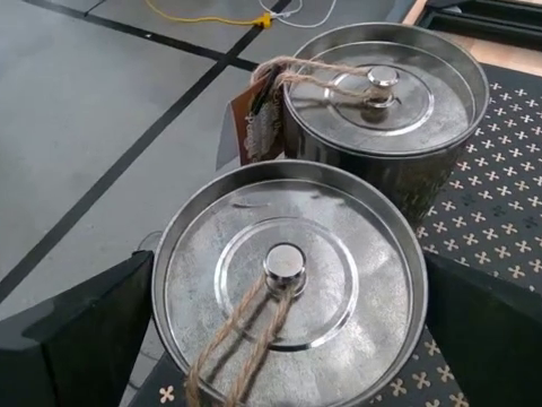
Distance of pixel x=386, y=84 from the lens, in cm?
13.8 centimetres

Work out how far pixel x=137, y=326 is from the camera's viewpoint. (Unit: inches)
3.6 inches

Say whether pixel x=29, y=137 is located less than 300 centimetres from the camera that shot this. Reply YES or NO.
YES

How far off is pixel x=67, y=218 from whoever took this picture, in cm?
140.9 centimetres

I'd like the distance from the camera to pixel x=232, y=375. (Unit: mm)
89 millimetres

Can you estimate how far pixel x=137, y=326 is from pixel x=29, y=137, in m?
1.969 metres

